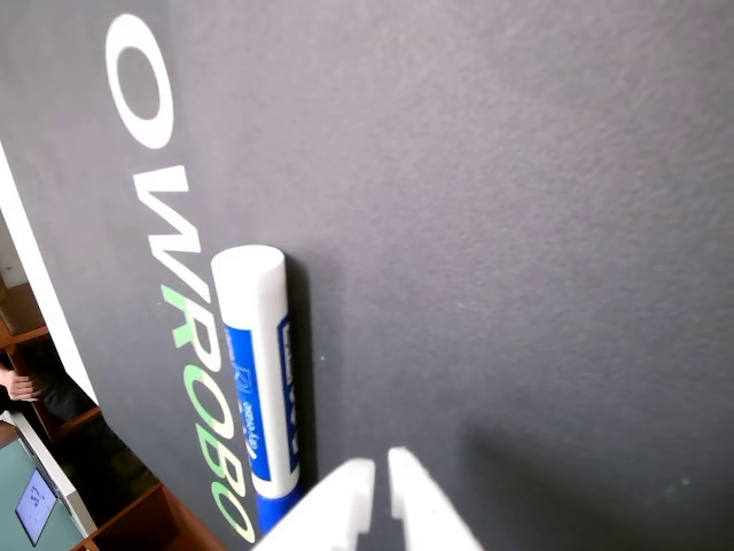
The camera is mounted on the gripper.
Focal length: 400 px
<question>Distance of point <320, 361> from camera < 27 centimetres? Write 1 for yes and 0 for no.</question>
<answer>1</answer>
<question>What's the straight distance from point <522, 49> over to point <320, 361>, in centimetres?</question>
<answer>9.0</answer>
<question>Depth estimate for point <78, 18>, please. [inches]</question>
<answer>5.0</answer>
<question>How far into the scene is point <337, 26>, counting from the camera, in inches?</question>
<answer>2.9</answer>
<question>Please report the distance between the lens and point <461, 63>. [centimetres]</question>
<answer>6.4</answer>
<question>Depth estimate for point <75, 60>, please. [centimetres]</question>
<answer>14.0</answer>
